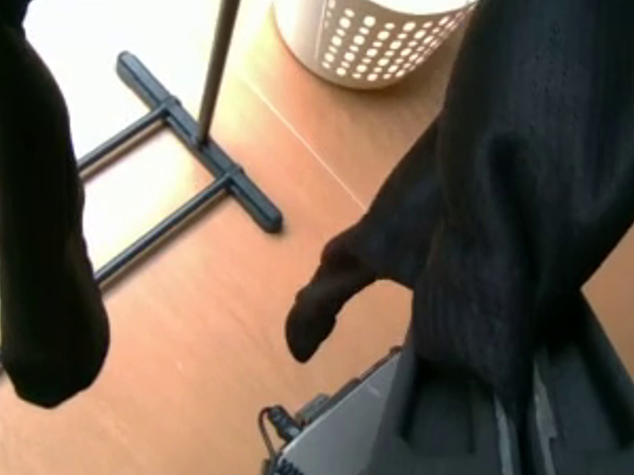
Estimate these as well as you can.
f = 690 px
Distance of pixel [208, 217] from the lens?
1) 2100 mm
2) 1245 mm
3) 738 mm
2)
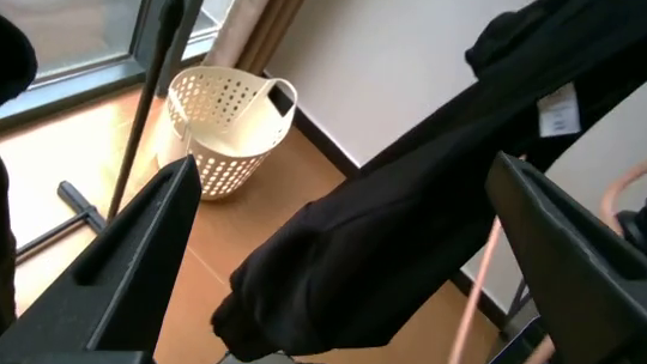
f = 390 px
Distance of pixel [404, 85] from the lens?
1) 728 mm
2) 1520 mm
2)
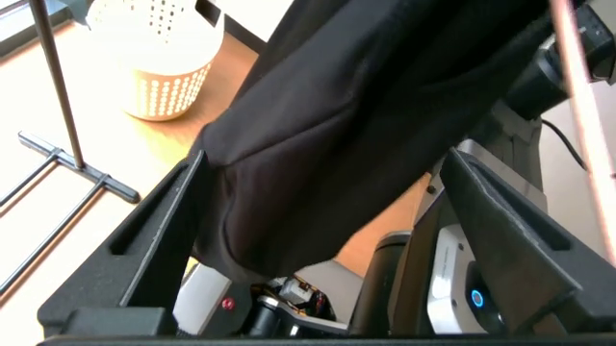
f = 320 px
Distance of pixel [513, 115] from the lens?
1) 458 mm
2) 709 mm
1)
